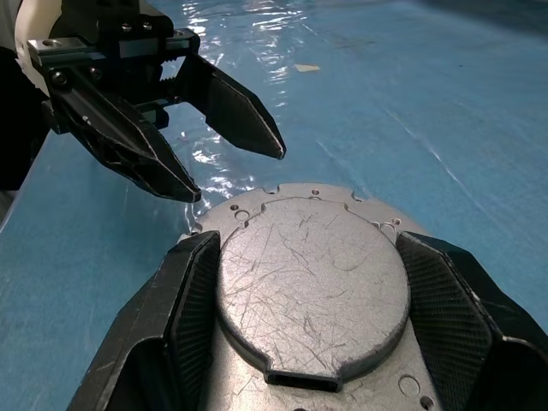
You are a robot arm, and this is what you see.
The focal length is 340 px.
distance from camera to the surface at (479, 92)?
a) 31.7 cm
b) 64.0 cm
a)
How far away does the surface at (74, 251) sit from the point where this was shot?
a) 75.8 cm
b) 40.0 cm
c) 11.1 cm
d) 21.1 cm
d)
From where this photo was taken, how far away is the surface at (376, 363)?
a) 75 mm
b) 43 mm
a)
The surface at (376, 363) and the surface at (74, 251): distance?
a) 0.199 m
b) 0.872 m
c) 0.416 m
a)
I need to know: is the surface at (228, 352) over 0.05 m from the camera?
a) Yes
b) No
a)
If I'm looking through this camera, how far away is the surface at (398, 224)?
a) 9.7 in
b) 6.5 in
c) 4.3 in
c)
